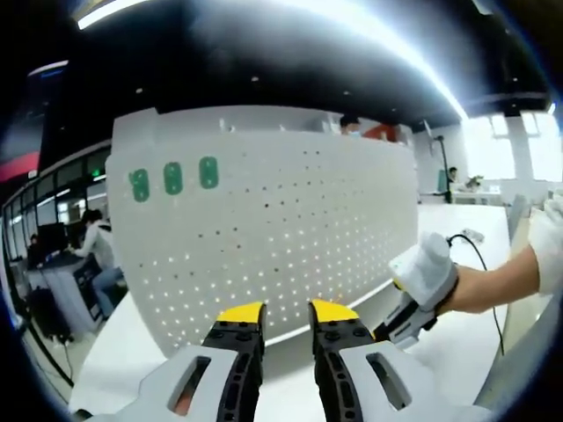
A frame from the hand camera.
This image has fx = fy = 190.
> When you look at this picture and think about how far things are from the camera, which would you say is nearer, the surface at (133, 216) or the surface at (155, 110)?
The surface at (133, 216)
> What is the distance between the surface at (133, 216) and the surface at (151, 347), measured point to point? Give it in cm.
29.2 cm
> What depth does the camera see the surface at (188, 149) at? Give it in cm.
22.3 cm
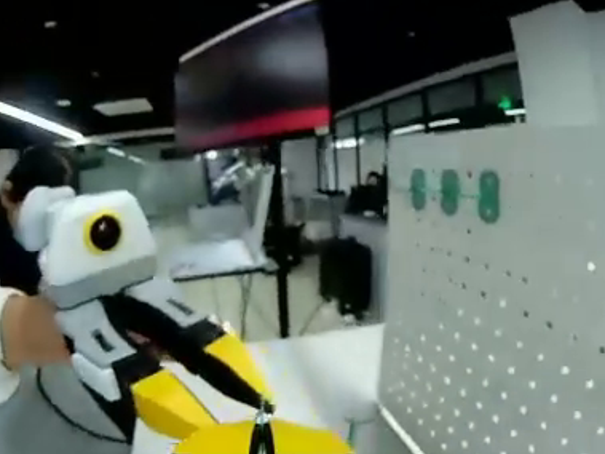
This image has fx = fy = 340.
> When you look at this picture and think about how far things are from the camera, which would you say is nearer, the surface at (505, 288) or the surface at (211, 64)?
The surface at (505, 288)
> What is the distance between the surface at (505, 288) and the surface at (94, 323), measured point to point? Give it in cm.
30.0 cm
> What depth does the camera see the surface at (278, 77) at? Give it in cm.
73.0 cm
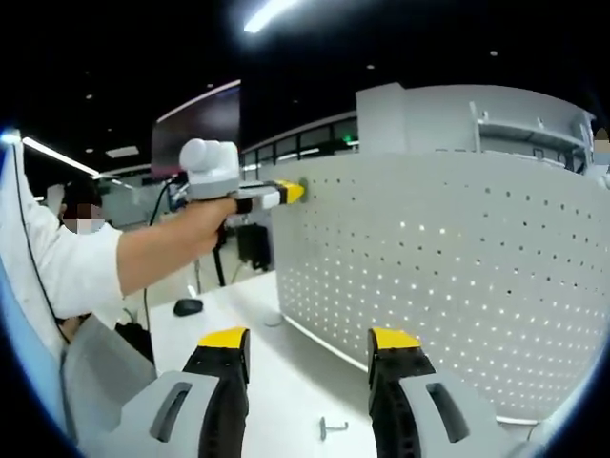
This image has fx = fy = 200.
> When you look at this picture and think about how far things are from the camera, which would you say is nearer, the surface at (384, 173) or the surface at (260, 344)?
The surface at (384, 173)
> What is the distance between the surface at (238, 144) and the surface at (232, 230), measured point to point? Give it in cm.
386.1 cm
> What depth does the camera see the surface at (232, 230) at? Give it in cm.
420.4 cm
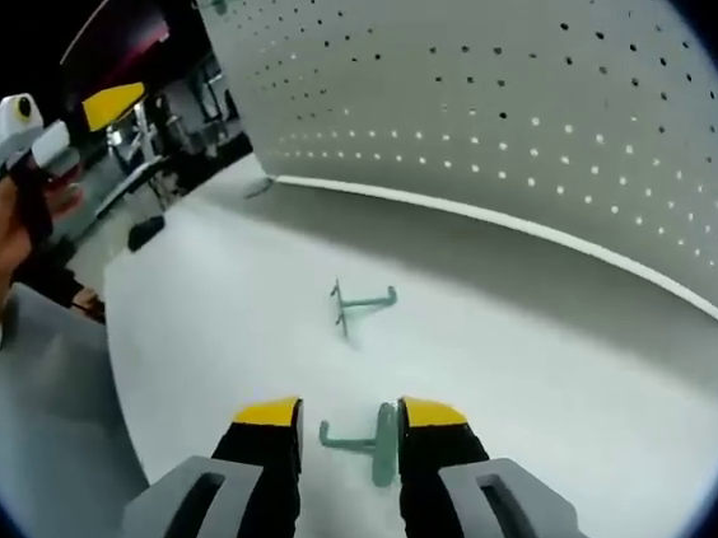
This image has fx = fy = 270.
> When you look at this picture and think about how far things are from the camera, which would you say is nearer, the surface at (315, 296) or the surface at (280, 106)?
The surface at (315, 296)
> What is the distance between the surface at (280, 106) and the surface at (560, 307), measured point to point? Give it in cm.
35.5 cm
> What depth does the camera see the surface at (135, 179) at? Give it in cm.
53.2 cm
